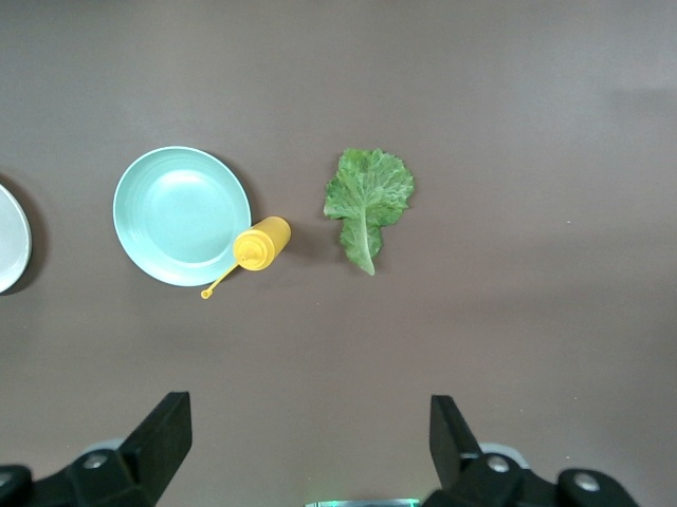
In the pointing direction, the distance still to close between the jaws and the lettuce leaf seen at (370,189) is 41.6 cm.
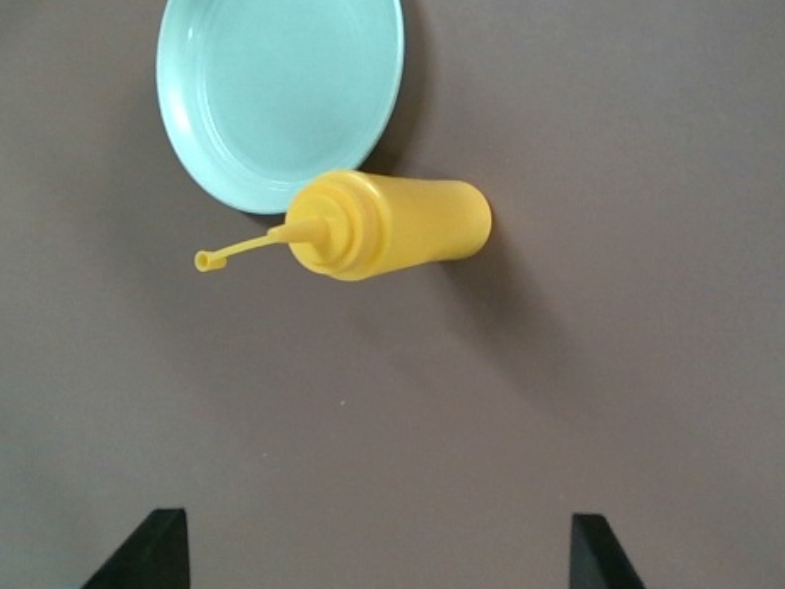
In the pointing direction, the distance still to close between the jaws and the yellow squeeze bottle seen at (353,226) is 10.2 cm.
